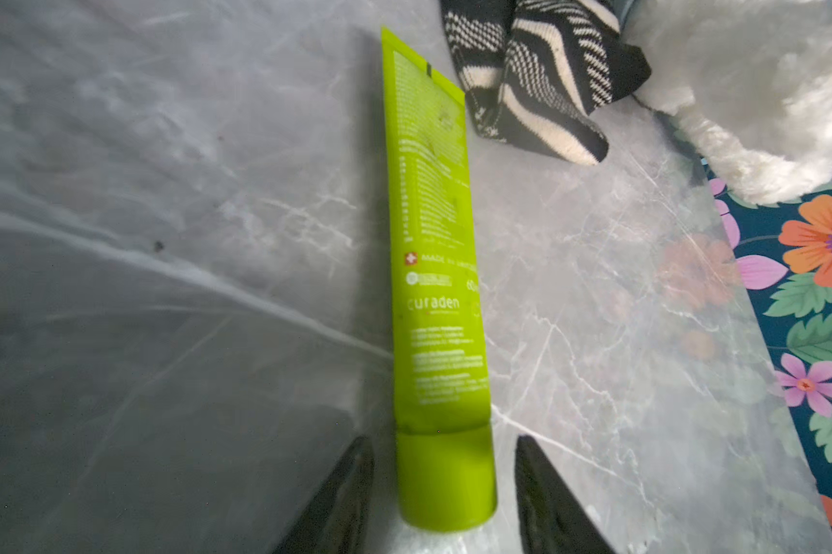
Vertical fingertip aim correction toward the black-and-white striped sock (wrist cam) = up
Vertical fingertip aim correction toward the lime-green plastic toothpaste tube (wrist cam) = up
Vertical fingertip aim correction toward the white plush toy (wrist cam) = up
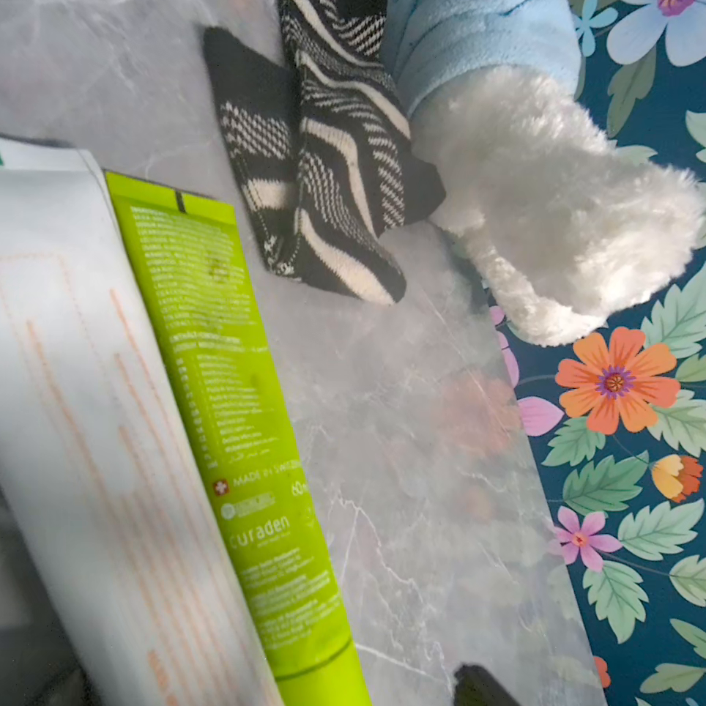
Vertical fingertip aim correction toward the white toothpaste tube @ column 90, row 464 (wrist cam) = up
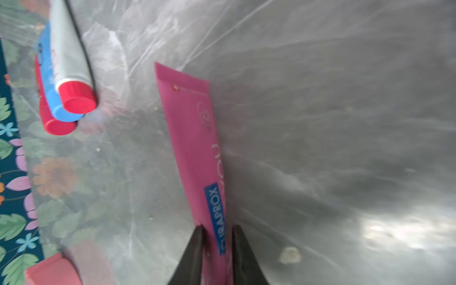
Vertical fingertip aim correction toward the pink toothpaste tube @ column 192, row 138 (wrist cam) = up
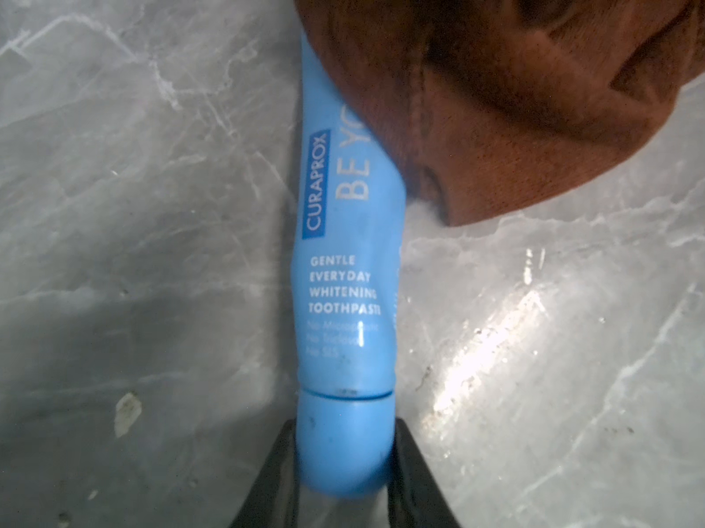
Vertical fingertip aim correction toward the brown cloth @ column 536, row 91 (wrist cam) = up
